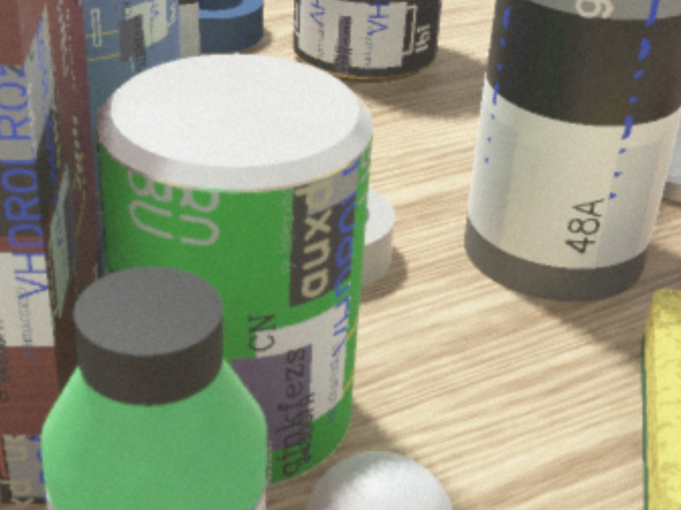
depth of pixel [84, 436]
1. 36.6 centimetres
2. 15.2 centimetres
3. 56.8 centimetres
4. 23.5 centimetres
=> 4
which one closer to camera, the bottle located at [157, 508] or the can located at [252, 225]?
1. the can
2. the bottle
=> 2
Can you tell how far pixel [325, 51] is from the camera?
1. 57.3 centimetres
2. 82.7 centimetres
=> 1
